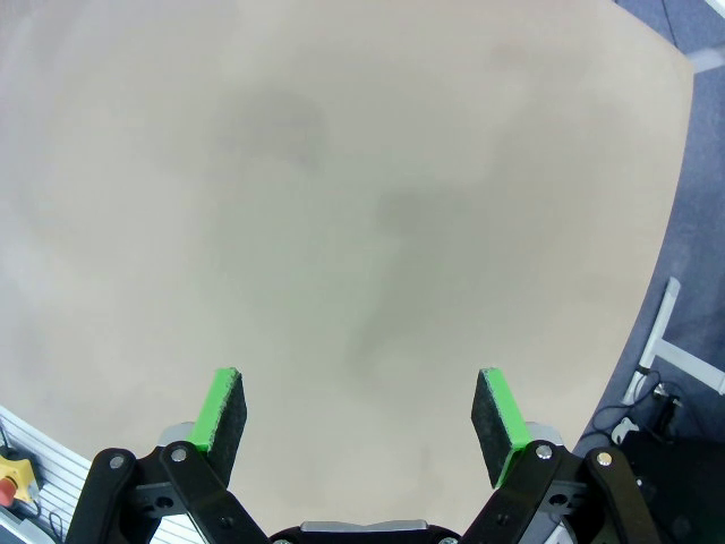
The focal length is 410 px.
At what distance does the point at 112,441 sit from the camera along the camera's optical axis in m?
0.328

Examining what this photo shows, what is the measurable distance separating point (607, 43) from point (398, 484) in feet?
1.483

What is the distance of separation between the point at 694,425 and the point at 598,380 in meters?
1.635

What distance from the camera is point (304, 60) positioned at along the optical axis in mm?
279

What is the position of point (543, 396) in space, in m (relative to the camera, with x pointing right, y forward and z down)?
(0.162, 0.335, 0.104)

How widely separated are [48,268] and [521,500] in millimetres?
399

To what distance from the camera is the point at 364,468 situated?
1.114ft

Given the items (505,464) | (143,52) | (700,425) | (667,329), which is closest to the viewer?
(505,464)

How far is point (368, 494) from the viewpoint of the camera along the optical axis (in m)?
0.345

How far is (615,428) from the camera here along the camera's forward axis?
1.246 m

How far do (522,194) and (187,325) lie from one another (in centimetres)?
28.9

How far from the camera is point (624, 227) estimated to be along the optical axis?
0.311 metres

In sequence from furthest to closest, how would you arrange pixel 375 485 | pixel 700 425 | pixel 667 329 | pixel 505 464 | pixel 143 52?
1. pixel 700 425
2. pixel 667 329
3. pixel 375 485
4. pixel 143 52
5. pixel 505 464

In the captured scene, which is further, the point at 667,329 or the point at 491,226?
the point at 667,329

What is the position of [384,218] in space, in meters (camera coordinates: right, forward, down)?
(0.016, 0.302, -0.046)

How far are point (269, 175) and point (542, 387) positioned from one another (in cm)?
29.1

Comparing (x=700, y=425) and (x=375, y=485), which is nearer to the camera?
(x=375, y=485)

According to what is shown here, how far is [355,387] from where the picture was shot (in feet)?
1.064

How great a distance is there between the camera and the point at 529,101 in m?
0.289

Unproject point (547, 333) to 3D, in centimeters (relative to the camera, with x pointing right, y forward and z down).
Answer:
(15.7, 32.4, 4.6)

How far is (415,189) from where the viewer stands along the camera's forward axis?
29.9 centimetres

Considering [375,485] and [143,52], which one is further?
[375,485]

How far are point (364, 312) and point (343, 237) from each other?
0.059 m
